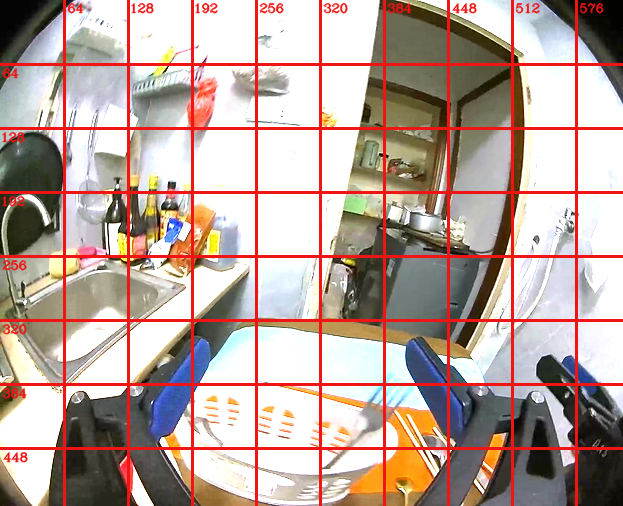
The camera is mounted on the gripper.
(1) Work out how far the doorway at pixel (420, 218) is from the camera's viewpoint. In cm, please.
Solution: 131.5cm
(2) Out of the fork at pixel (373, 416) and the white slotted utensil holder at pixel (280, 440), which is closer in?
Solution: The fork
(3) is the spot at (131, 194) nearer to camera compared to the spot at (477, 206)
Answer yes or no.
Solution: Yes
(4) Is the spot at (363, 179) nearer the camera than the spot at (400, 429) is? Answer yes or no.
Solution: No
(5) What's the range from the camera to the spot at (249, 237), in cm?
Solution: 73.7cm
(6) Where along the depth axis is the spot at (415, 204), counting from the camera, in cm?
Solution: 189.9cm
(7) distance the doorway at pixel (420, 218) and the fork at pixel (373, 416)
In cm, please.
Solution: 138.2cm
